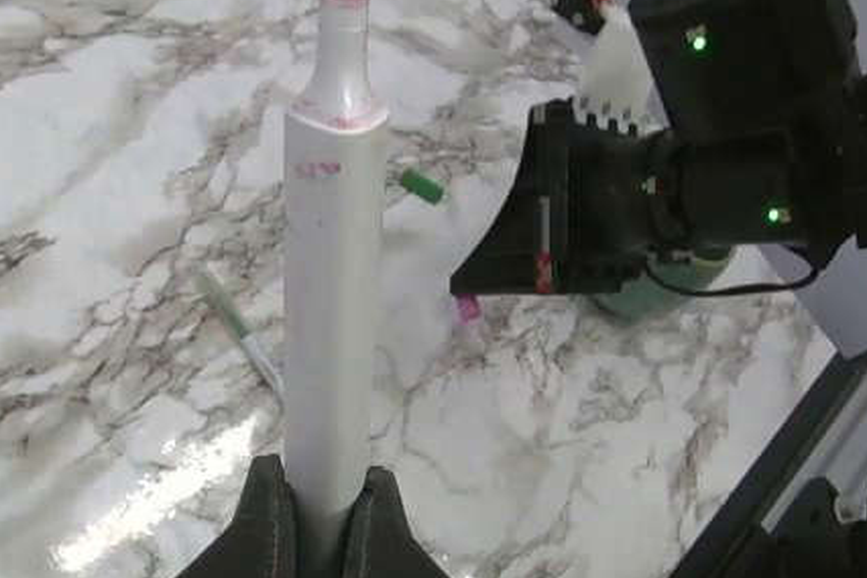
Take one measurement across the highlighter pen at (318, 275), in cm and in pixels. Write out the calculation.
Physical size ≈ 1.2 cm
Endpoints: (285, 274), (379, 277)
Size in the image = sqrt((379 - 285)^2 + (277 - 274)^2) = 94 px
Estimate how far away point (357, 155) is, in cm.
9.1
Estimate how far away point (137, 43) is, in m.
0.501
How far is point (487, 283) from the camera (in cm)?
46.7
